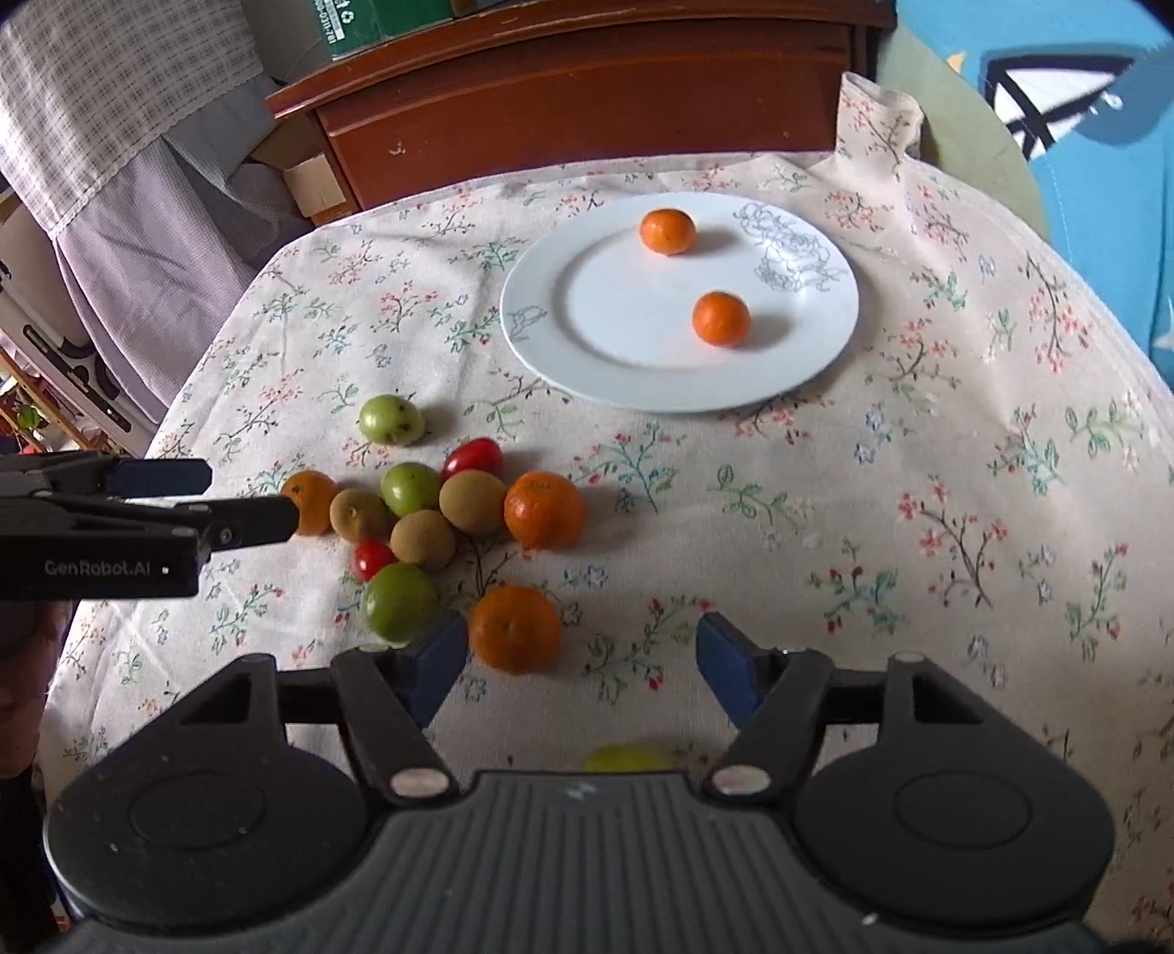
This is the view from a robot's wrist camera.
The real-world width of the large tangerine @ <544, 508> is close to 0.03m.
The brown round fruit @ <477, 501> appears at a camera distance of 0.22m.
Between the green fruit @ <398, 600> and the white plate @ <587, 366>, the one closer to the camera is the green fruit.
The Euclidean distance from the brown round fruit @ <477, 501> to the flowered tablecloth @ <916, 455> measures 0.19m.
